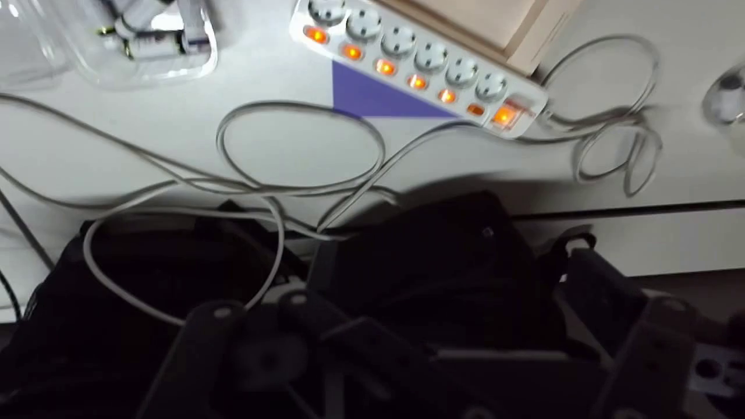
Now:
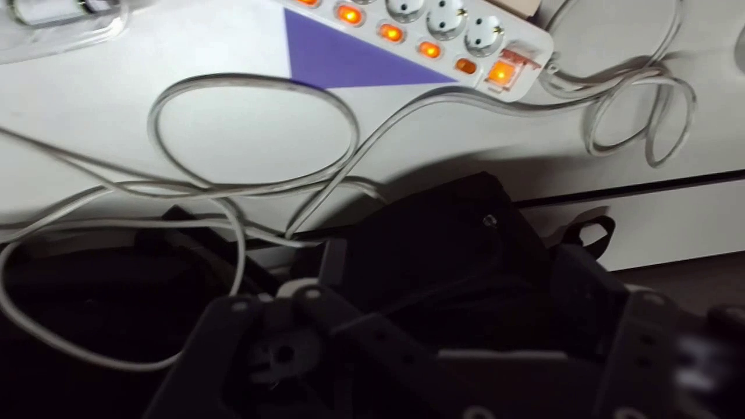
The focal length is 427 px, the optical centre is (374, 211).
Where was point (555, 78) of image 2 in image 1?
[549, 120]
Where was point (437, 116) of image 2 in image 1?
[450, 143]
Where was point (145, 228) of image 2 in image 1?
[203, 216]
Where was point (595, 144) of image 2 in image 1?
[581, 173]
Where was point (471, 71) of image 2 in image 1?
[480, 113]
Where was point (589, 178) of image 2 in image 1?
[576, 200]
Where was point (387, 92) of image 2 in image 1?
[411, 123]
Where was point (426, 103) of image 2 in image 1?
[442, 133]
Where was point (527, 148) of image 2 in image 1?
[523, 173]
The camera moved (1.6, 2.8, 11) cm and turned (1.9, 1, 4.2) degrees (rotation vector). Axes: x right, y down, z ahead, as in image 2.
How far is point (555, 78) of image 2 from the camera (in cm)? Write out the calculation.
In image 1: (549, 120)
Lens distortion: small
Without the rotation = (549, 120) rotated by (-1.9, -1, -4.2) degrees = (533, 123)
Disparity in y = 123 - 78 = 45 px
Pixels from centre = 123 - 211 = -88 px
Depth = (focal length * move down - pixels from centre * move ahead) / disparity = (427 * 2.8 - (-88) * 11) / 45 = (1195.6 - (-968)) / 45 = 2163.6 / 45 = 48.1 cm
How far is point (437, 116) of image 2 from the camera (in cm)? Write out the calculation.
In image 1: (450, 143)
Lens distortion: small
Without the rotation = (450, 143) rotated by (-1.9, -1, -4.2) degrees = (437, 153)
Disparity in y = 153 - 116 = 37 px
Pixels from centre = 153 - 211 = -58 px
Depth = (focal length * move down - pixels from centre * move ahead) / disparity = (427 * 2.8 - (-58) * 11) / 37 = (1195.6 - (-638)) / 37 = 1833.6 / 37 = 49.6 cm
